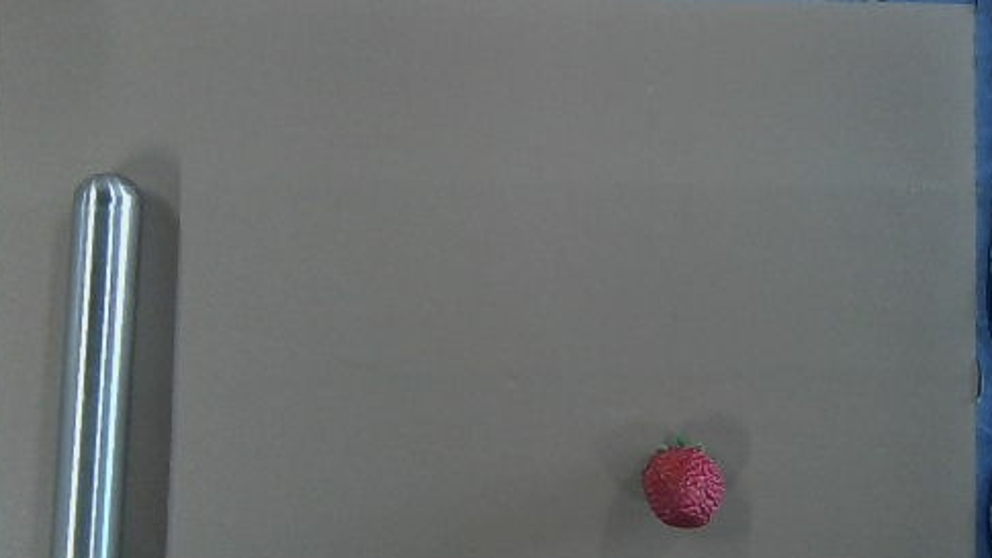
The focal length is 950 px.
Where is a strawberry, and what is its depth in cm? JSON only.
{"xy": [682, 479], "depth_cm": 35.1}
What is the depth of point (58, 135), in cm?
36.4
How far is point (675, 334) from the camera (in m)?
0.38
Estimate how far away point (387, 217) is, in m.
0.37
